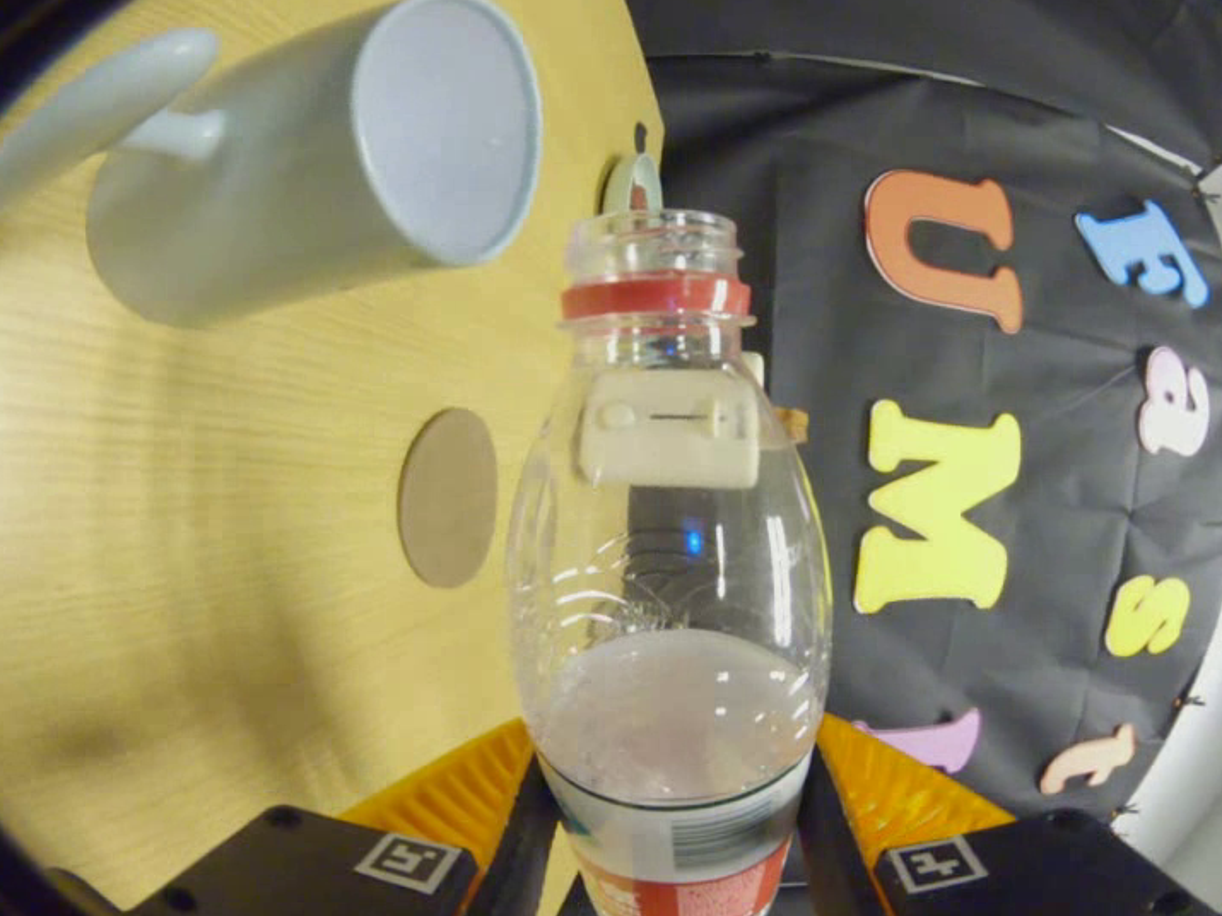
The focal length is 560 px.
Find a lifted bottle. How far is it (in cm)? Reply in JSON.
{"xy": [669, 581], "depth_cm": 8.8}
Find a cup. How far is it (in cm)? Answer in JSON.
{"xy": [318, 163], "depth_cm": 5.4}
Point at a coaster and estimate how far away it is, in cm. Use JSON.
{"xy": [448, 496], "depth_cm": 27.8}
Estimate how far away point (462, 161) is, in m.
0.08
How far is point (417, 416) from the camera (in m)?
0.25
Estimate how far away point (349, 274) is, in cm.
8.5
